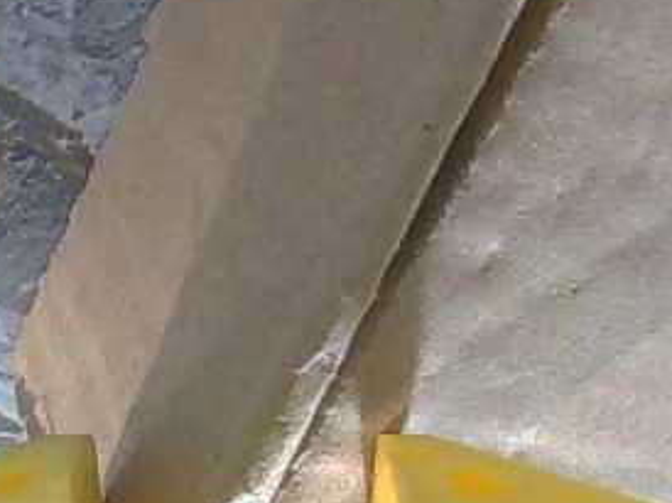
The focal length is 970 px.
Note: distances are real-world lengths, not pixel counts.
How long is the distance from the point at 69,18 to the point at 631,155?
64mm

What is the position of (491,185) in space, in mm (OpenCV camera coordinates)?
(12, -5, 74)

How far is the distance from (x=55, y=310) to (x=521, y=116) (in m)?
0.066

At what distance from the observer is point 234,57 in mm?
91

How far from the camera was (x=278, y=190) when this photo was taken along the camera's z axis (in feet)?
0.266

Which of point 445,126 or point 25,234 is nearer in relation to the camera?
point 445,126

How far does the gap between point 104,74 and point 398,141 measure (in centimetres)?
5.5

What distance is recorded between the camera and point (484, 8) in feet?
0.220

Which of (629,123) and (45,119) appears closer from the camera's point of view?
(629,123)

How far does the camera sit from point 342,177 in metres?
0.075

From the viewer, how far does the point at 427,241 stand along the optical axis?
0.074 m

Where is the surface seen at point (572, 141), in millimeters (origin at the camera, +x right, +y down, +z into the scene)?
(18, -9, 76)

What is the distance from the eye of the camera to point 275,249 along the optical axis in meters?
0.080

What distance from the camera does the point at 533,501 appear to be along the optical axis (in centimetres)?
7.9

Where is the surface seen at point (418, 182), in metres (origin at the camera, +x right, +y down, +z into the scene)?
(0.006, -0.005, 0.071)

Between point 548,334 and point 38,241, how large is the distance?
0.216ft

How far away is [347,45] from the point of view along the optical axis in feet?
0.254

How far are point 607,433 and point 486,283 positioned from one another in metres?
0.031

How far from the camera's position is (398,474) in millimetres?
83

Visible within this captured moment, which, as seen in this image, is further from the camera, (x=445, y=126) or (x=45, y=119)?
(x=45, y=119)
